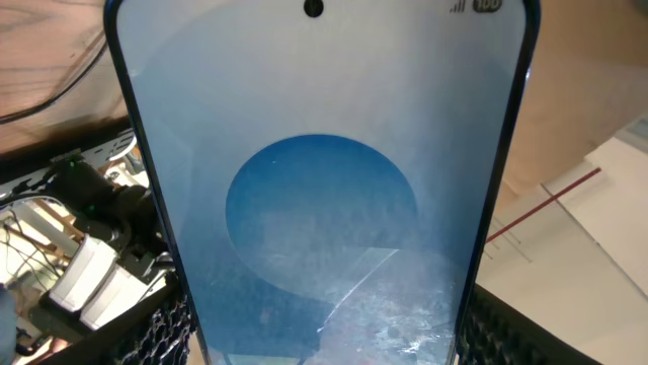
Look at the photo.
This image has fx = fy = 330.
Input: From this vantage point, how far off is the surface at [207, 91] (centimeters)? Just the number.
Output: 6.5
Input: How far is it from the surface at [596, 342] over to the surface at [207, 91] (centimeters)? Just the number.
Output: 300.4
Input: the surface at [192, 307] or the surface at [110, 322] nearer to camera
Output: surface at [110, 322]
Input: How far is the surface at [192, 307] away from the surface at [473, 229] (centimeters)? Just the number.
Output: 7.6
Input: In this picture, how far from the camera is the surface at [146, 57] (centimeters)? Just the number.
Output: 6.3
Input: The surface at [163, 247] vs the surface at [596, 342]: is the first one farther from the camera? Answer yes or no.
Output: no
Input: Is the gap between the camera and the surface at [473, 229] smaller than 4 cm? Answer yes or no.
Output: no
